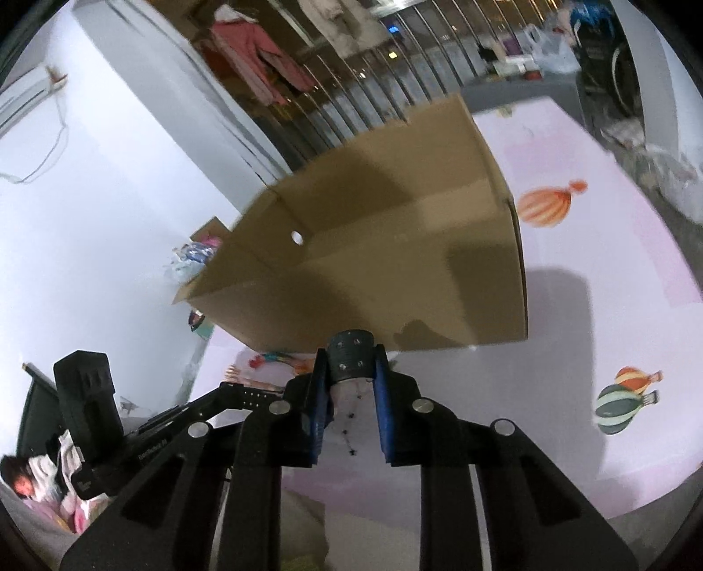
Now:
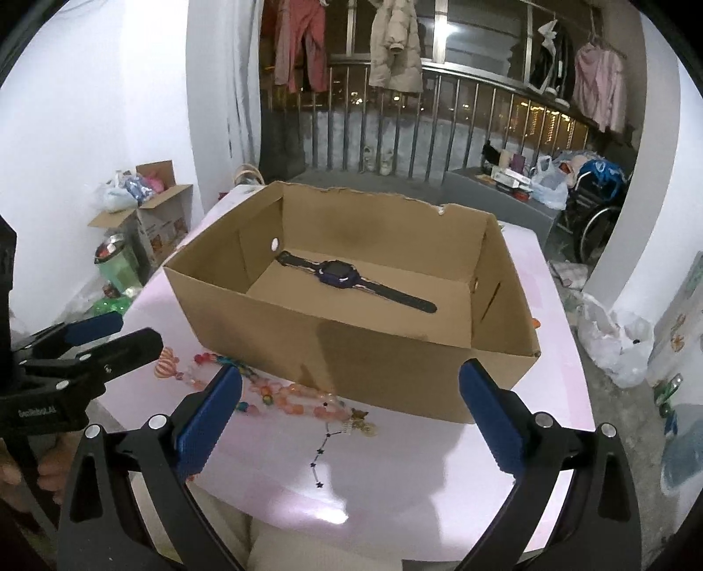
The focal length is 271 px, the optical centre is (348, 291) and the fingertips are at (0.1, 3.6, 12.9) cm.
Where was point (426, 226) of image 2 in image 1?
[408, 141]
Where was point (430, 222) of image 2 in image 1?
[406, 137]
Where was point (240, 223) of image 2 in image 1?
[246, 236]
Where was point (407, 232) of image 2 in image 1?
[397, 158]
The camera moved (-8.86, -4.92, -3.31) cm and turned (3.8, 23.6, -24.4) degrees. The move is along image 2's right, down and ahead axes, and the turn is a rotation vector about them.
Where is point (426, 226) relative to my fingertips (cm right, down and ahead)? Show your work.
In image 1: (408, 141)
Lens distortion: too large to triangulate
Estimated depth: about 33.8 cm
Right of the camera: about 10.2 cm
Down from the camera: about -8.5 cm
Offset = (right, down, depth) - fingertips = (10.2, -8.5, 33.8) - (0.1, 3.6, 12.9) = (10.1, -12.1, 20.9) cm
Between the fingers? no
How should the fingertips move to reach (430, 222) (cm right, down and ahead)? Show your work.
In image 1: (406, 137)
Lens distortion: too large to triangulate
Estimated depth: about 33.1 cm
Right of the camera: about 10.6 cm
Down from the camera: about -8.9 cm
Offset = (right, down, depth) - fingertips = (10.6, -8.9, 33.1) - (0.1, 3.6, 12.9) = (10.5, -12.5, 20.2) cm
Between the fingers? no
